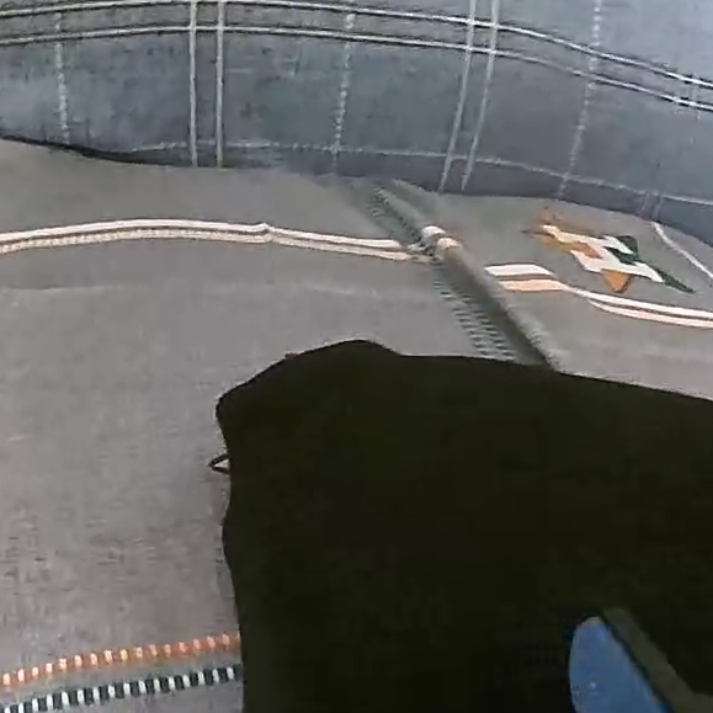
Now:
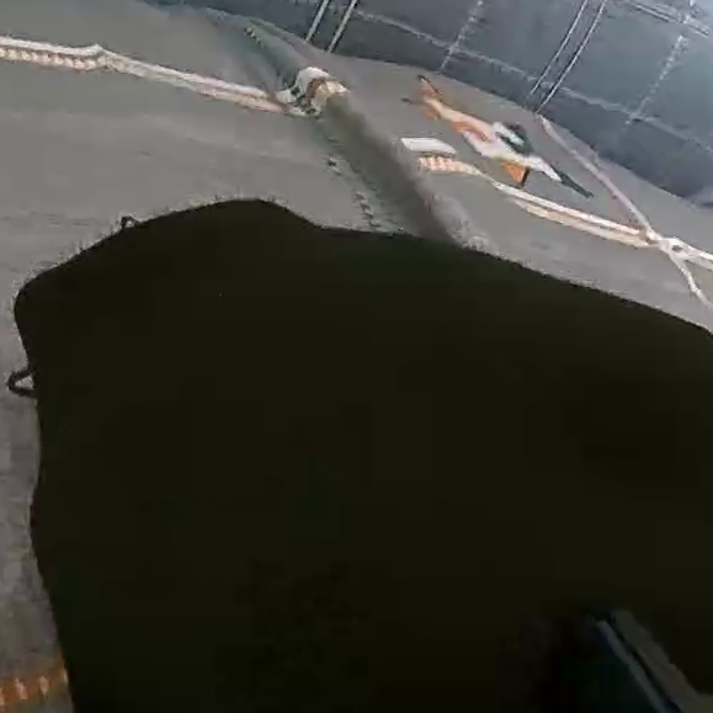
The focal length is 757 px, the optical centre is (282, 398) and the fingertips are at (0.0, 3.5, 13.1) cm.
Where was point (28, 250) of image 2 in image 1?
[223, 376]
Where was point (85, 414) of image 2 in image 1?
[258, 484]
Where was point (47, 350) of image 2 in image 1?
[235, 442]
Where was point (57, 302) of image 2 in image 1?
[240, 410]
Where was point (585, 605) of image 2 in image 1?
[599, 608]
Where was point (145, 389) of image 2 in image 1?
[290, 460]
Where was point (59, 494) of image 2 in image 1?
[240, 534]
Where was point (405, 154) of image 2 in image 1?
[500, 289]
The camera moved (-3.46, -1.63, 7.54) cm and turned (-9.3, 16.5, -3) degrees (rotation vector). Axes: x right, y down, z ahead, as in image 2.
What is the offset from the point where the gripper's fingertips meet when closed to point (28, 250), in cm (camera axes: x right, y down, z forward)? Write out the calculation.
Match in image 1: (223, 376)
Lens distortion: too large to triangulate
Depth ~ 16.7 cm
Right of the camera ~ -5.9 cm
Down from the camera ~ -3.4 cm
Offset = (right, down, depth) - fingertips = (-5.9, -3.4, 16.7) - (0.0, 3.5, 13.1) = (-5.9, -6.9, 3.6) cm
If I closed now, would that point be between the fingertips? no
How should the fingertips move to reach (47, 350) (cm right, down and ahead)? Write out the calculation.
Match in image 1: (235, 442)
Lens distortion: too large to triangulate
Depth ~ 12.8 cm
Right of the camera = (x - centre x) * depth / focal length = (47 - 282) * 12.8 / 757 = -4.0 cm
Down from the camera = (y - centre y) * depth / focal length = (350 - 398) * 12.8 / 757 = -0.8 cm
Offset = (right, down, depth) - fingertips = (-4.0, -0.8, 12.8) - (0.0, 3.5, 13.1) = (-4.0, -4.3, -0.3) cm
If I closed now, would that point be between the fingertips? no
